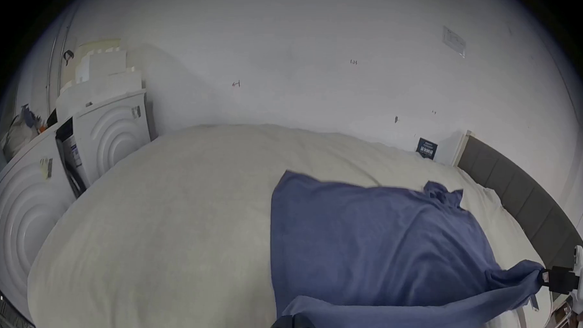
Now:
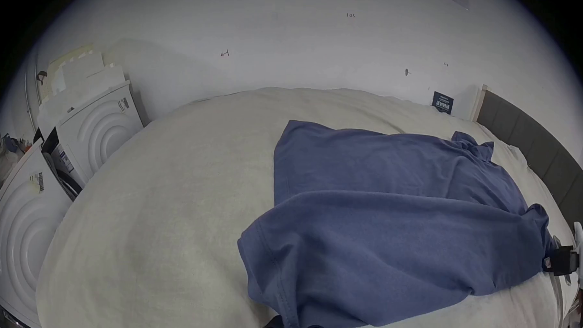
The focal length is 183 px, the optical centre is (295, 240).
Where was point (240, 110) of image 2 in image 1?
[244, 147]
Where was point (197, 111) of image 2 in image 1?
[204, 137]
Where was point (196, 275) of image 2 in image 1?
[210, 286]
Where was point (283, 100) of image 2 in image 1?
[281, 141]
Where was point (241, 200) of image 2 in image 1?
[245, 235]
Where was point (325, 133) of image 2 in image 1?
[313, 185]
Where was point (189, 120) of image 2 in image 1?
[197, 146]
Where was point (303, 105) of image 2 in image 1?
[298, 151]
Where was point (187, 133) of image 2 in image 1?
[196, 160]
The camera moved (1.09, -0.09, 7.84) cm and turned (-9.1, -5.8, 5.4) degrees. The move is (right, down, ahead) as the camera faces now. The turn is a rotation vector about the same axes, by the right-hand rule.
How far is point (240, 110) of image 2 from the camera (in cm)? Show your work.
Same point in image 1: (244, 147)
Lens distortion: too large to triangulate
Estimated depth ≈ 45.2 cm
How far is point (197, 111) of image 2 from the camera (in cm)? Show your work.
Same point in image 1: (204, 137)
Lens distortion: too large to triangulate
Estimated depth ≈ 54.1 cm
